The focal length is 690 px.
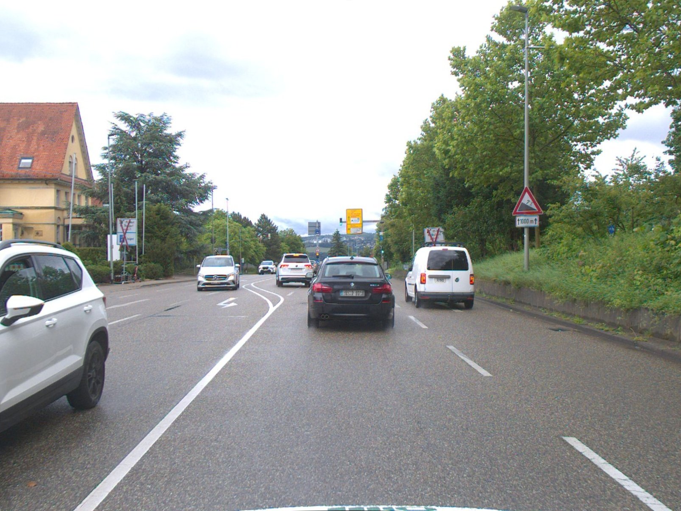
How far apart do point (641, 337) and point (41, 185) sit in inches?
2490

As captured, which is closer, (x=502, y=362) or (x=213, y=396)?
(x=213, y=396)

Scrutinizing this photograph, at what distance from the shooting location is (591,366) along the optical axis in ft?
32.4

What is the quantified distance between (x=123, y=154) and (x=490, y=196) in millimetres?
43142

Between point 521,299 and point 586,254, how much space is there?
13.1 feet

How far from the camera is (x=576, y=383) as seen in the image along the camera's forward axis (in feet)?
27.4

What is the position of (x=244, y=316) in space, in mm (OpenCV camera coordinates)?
(-2393, 1443, 17094)

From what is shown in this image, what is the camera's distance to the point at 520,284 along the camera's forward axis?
21536mm

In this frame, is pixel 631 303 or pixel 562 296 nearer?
pixel 631 303

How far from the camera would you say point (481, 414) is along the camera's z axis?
6.68 meters

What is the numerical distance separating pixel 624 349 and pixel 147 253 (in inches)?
1957

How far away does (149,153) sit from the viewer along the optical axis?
64743 millimetres

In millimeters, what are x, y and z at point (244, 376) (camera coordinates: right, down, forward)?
(-1219, 1473, 8799)

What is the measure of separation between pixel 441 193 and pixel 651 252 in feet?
73.2

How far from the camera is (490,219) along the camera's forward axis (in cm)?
3123

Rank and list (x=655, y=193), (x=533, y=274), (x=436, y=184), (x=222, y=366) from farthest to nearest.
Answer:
(x=436, y=184), (x=533, y=274), (x=655, y=193), (x=222, y=366)

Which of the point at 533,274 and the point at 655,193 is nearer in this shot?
the point at 655,193

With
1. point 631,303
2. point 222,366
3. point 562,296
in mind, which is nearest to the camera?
point 222,366

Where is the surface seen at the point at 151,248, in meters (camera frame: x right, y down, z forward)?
(-14.88, -0.53, 54.35)

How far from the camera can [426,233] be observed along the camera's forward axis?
44.3 metres

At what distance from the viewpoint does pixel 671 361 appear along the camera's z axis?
1017 centimetres

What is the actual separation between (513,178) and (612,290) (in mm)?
15421

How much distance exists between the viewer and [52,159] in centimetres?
6674
